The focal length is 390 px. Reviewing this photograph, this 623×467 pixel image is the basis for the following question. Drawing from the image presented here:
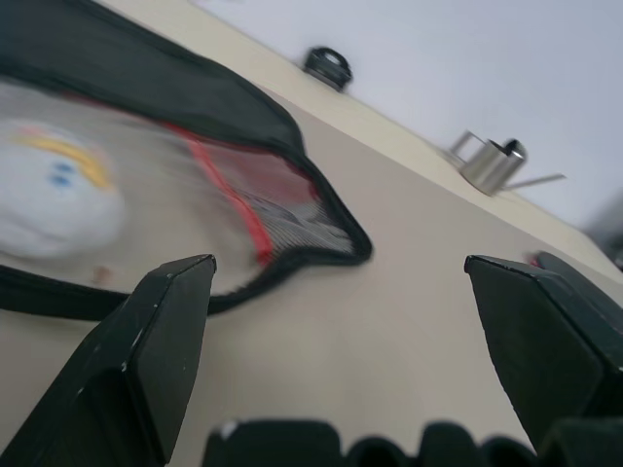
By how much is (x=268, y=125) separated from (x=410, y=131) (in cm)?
41.6

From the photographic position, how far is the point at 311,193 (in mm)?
298

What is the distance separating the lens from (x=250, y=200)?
0.726 feet

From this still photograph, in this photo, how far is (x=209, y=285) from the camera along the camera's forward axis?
0.100 metres

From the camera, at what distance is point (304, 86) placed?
0.569 metres

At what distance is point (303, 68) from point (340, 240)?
45.3 centimetres

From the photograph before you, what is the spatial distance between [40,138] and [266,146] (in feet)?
0.559

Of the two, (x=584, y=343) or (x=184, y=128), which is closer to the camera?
(x=584, y=343)

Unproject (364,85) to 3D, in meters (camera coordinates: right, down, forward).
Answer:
(0.094, -0.262, 0.659)

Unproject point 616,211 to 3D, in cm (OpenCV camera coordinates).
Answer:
(63.6, -5.4, 78.6)

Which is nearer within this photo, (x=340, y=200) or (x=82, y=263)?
(x=82, y=263)

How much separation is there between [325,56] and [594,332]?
60.6 cm

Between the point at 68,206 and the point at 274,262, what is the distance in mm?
94

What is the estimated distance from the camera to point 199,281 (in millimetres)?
91

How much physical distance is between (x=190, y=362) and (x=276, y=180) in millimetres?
207

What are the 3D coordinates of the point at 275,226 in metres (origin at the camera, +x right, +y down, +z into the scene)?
(-0.018, -0.006, 0.211)

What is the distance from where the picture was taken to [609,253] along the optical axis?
2.679ft

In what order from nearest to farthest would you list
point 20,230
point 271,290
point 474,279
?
point 474,279 < point 20,230 < point 271,290

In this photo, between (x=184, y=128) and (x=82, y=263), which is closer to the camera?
(x=82, y=263)

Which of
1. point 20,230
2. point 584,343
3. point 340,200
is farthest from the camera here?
point 340,200

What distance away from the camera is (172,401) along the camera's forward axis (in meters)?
0.072

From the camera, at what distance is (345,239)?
27.4 centimetres

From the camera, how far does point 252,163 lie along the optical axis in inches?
10.55
